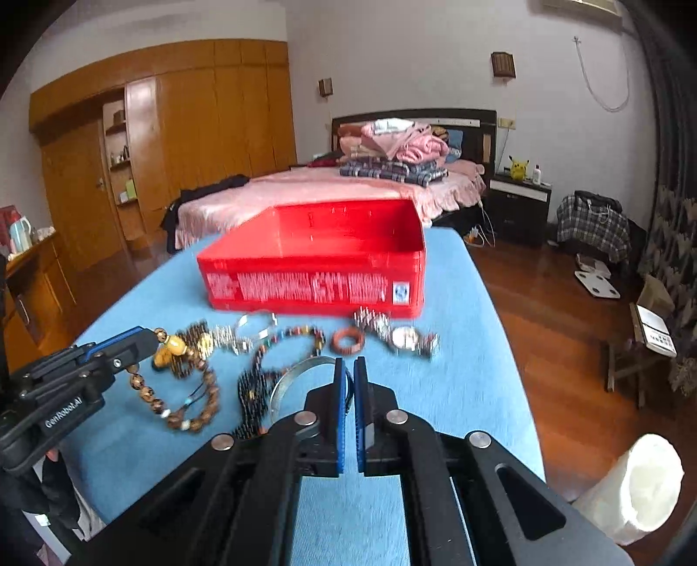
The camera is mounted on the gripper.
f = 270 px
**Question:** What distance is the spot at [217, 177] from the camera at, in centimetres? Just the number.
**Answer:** 282.1

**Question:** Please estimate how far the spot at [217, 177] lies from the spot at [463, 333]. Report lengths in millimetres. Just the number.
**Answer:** 3477

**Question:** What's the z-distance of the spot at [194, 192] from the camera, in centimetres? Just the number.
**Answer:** 153.8

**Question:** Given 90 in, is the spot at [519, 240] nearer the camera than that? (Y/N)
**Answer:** Y

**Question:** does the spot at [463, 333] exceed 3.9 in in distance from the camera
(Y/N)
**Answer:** Y

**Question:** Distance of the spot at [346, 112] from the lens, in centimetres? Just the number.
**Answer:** 261.4

